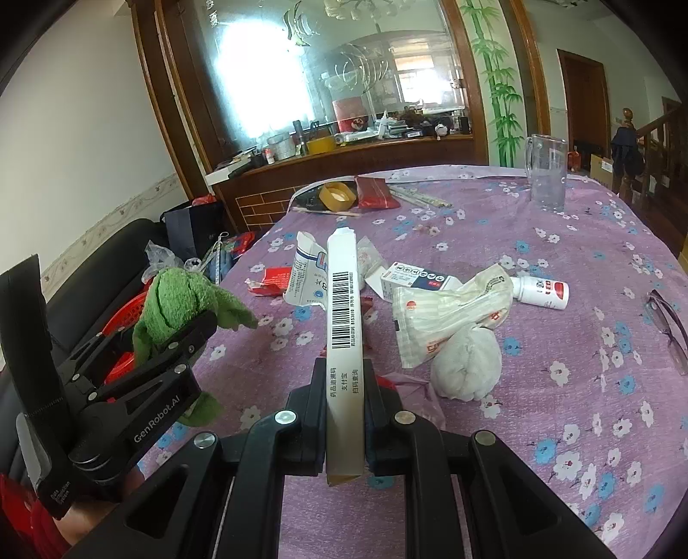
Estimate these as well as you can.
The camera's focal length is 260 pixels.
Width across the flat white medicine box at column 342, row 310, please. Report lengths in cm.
Approx. 1.4 centimeters.

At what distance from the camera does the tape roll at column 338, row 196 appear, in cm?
Approx. 53.4 centimeters.

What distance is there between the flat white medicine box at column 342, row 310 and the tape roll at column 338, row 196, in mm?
Approx. 473 millimeters.

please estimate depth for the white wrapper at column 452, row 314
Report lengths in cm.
Approx. 21.4 centimeters.

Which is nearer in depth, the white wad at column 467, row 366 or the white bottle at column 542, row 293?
The white wad.

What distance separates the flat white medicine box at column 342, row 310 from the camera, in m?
Approx. 0.115 meters.

